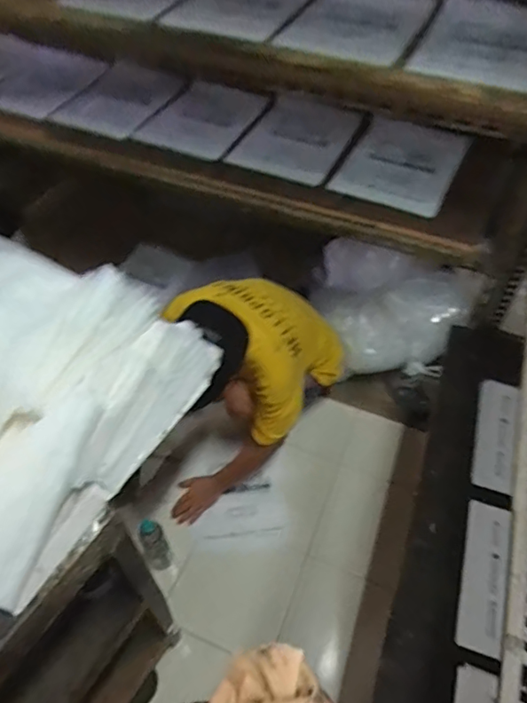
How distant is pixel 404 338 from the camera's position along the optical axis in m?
1.78

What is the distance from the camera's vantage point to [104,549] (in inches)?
28.79

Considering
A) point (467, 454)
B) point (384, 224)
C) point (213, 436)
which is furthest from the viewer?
point (213, 436)

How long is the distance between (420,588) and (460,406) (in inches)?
28.93

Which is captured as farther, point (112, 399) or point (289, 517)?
point (289, 517)

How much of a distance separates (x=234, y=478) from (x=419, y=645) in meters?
0.82

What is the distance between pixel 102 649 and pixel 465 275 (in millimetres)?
1413

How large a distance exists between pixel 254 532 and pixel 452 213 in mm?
1077

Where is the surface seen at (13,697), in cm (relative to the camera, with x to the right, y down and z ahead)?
(-42.4, 58.7, 89.7)

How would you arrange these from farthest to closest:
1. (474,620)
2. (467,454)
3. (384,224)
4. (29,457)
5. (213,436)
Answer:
(213,436) > (384,224) > (467,454) > (474,620) > (29,457)

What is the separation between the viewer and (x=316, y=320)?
1.59 meters

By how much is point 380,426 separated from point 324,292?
574 mm

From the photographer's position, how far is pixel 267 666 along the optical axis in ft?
0.78

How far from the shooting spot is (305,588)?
4.644 ft

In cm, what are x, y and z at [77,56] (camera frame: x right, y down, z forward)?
(-65.9, -104.6, 187.3)

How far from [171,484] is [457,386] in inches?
36.91

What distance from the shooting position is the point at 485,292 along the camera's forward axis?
4.680 feet

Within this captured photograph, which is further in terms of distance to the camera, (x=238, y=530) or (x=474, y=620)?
(x=238, y=530)

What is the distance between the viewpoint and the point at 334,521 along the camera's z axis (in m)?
1.57

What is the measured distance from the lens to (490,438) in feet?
3.95

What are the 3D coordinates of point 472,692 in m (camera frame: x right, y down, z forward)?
(0.345, 0.563, 0.871)

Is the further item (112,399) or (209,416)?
(209,416)

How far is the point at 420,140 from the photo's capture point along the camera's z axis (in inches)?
54.35
